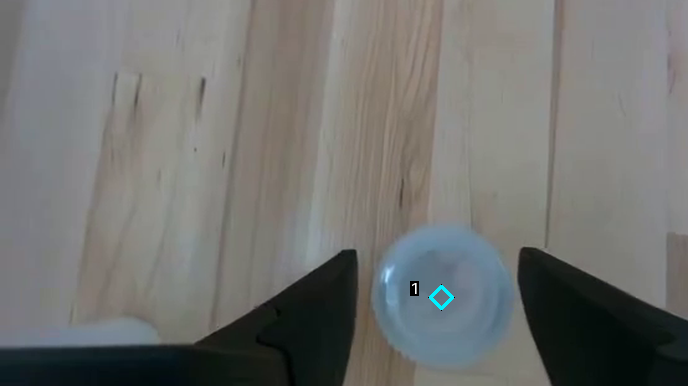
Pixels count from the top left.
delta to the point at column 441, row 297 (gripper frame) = Right by 0.4 centimeters, down by 2.3 centimeters, forward by 2.1 centimeters.
